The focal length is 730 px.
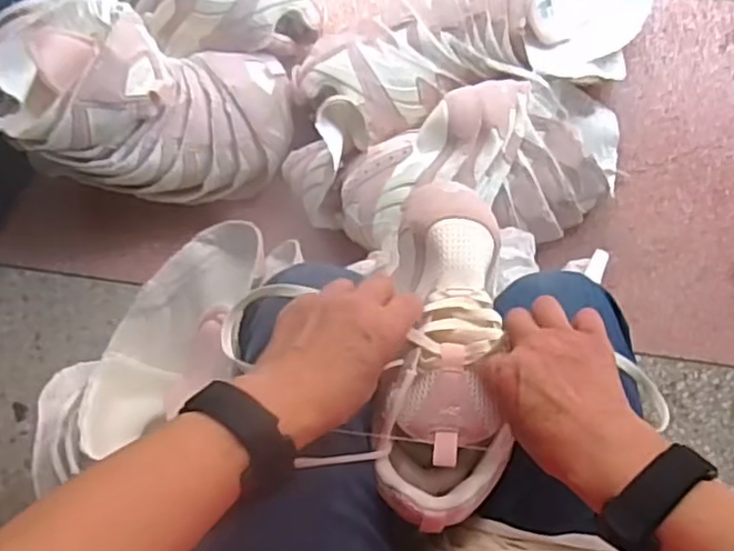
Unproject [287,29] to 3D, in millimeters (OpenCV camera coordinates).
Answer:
(-98, -312, 981)

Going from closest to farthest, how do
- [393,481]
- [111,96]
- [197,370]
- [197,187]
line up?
[393,481] → [197,370] → [111,96] → [197,187]

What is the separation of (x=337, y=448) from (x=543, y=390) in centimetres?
14.7

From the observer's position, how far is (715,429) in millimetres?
892

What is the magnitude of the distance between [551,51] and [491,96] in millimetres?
166

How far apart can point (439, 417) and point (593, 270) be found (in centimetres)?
37.4

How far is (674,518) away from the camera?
0.33m

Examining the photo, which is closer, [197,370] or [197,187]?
[197,370]

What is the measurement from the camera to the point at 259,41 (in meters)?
0.91

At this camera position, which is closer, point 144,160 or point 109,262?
point 144,160

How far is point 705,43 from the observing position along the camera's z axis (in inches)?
40.59

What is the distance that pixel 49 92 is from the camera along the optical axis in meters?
0.84

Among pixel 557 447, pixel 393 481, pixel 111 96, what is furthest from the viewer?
pixel 111 96

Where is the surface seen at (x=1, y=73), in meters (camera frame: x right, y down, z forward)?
(-0.349, -0.191, 0.769)

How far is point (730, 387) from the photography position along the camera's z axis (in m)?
0.90

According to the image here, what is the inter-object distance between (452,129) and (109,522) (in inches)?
23.71

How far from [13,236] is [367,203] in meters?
0.47

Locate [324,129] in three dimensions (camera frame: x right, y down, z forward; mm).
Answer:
(-45, -163, 849)

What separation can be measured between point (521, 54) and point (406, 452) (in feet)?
1.79

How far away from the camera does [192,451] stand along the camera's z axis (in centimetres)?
35.0

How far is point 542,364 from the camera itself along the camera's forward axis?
0.42 metres

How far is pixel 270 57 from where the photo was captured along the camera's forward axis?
0.94m

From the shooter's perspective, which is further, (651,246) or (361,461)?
(651,246)
